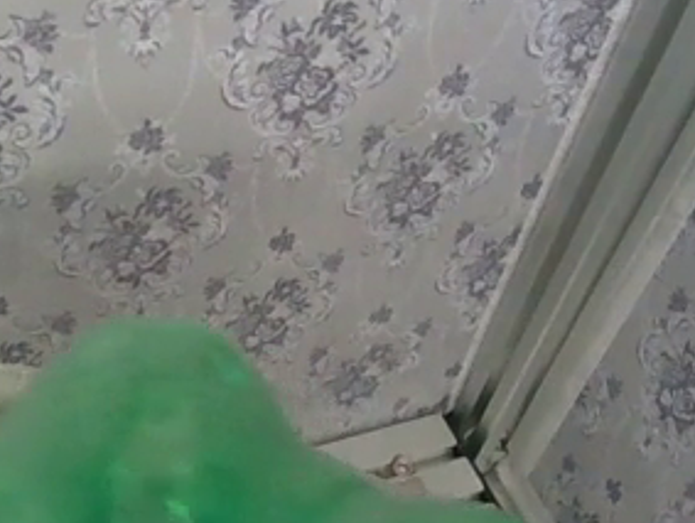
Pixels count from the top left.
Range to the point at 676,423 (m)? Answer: 0.442 m
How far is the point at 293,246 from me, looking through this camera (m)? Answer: 0.392 m
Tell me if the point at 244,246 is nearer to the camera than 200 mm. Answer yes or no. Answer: no
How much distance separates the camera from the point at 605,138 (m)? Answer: 0.406 m
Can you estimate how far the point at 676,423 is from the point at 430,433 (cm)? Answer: 13.8 cm
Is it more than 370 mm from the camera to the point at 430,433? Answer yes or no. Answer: yes
